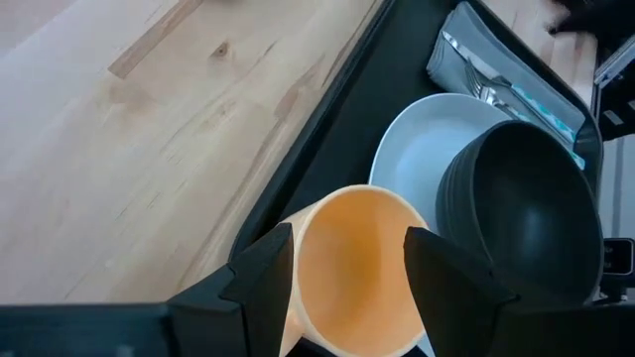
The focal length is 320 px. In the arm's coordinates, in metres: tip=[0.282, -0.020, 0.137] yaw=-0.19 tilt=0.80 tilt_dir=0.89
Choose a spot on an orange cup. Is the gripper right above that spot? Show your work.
Orange cup: pixel (358, 268)
Spot straight below the gripper: (248, 266)
Error right in the image ≈ 0.072 m
Error up in the image ≈ 0.000 m
Image right, in the arm's axes = (cos(yaw), sin(yaw)) = (cos(-0.19), sin(-0.19)) = (0.982, -0.189)
Image up, in the arm's axes = (-sin(yaw), cos(yaw)) = (0.189, 0.982)
Move = error right × image right + error up × image up = 0.072 × (0.982, -0.189) + 0.000 × (0.189, 0.982) = (0.071, -0.014) m
New position = tip + move = (0.282, -0.020) + (0.071, -0.014) = (0.353, -0.034) m
Length of the move = √(0.071² + (-0.014)²) = 0.072 m
Lined up (within 0.02 m)? 0.072 ≥ 0.02, so no
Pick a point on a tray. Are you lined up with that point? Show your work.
Tray: pixel (332, 144)
Spot straight below the gripper: (248, 266)
Error right in the image ≈ 0.062 m
Error up in the image ≈ 0.105 m
Image right, in the arm's axes = (cos(yaw), sin(yaw)) = (cos(-0.19), sin(-0.19)) = (0.982, -0.189)
Image up, in the arm's axes = (-sin(yaw), cos(yaw)) = (0.189, 0.982)
Move = error right × image right + error up × image up = 0.062 × (0.982, -0.189) + 0.105 × (0.189, 0.982) = (0.081, 0.091) m
New position = tip + move = (0.282, -0.020) + (0.081, 0.091) = (0.363, 0.071) m
Length of the move = √(0.081² + 0.091²) = 0.122 m
Lined up (within 0.02 m)? 0.122 ≥ 0.02, so no
